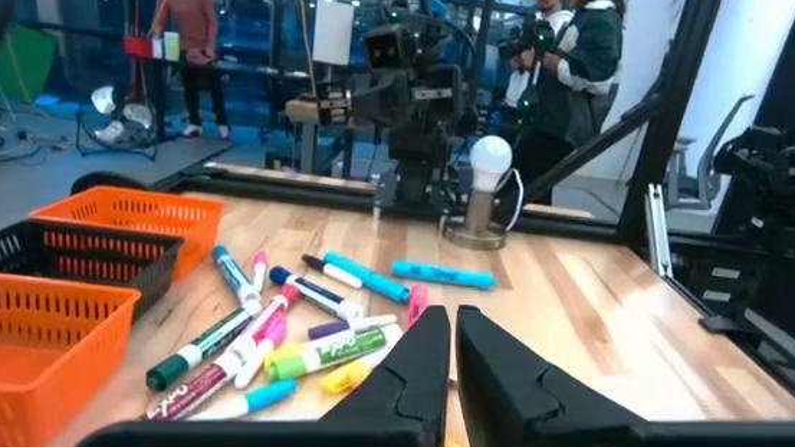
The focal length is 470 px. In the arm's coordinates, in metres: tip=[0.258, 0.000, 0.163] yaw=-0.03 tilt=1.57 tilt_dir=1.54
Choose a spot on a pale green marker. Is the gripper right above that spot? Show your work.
Pale green marker: pixel (324, 354)
Going straight down, the gripper lands: below the picture
Error right in the picture ≈ -0.067 m
Error up in the picture ≈ 0.221 m
Picture right, in the arm's axes = (cos(yaw), sin(yaw)) = (cos(-0.03), sin(-0.03)) = (1.000, -0.030)
Picture up, in the arm's axes = (-sin(yaw), cos(yaw)) = (0.030, 1.000)
Move = error right × picture right + error up × picture up = -0.067 × (1.000, -0.030) + 0.221 × (0.030, 1.000) = (-0.060, 0.223) m
Target = tip + move = (0.258, 0.000) + (-0.060, 0.223) = (0.198, 0.223) m
Length of the move = √((-0.060)² + 0.223²) = 0.231 m
Lined up (within 0.02 m)? 0.231 ≥ 0.02, so no
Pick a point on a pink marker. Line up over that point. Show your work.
Pink marker: pixel (259, 272)
Going straight down, the gripper lands: below the picture
Error right in the picture ≈ -0.160 m
Error up in the picture ≈ 0.356 m
Picture right, in the arm's axes = (cos(yaw), sin(yaw)) = (cos(-0.03), sin(-0.03)) = (1.000, -0.030)
Picture up, in the arm's axes = (-sin(yaw), cos(yaw)) = (0.030, 1.000)
Move = error right × picture right + error up × picture up = -0.160 × (1.000, -0.030) + 0.356 × (0.030, 1.000) = (-0.149, 0.361) m
Target = tip + move = (0.258, 0.000) + (-0.149, 0.361) = (0.109, 0.361) m
Length of the move = √((-0.149)² + 0.361²) = 0.391 m
Lined up before the move (within 0.02 m)? 0.391 ≥ 0.02, so no
